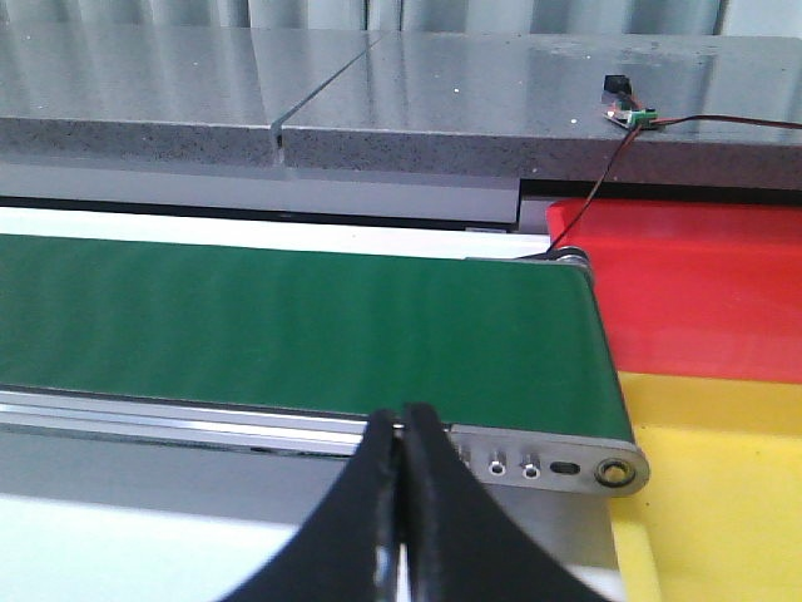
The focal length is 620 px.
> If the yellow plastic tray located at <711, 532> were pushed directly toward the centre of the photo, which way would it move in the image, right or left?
left
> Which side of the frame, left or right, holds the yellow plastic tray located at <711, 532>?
right
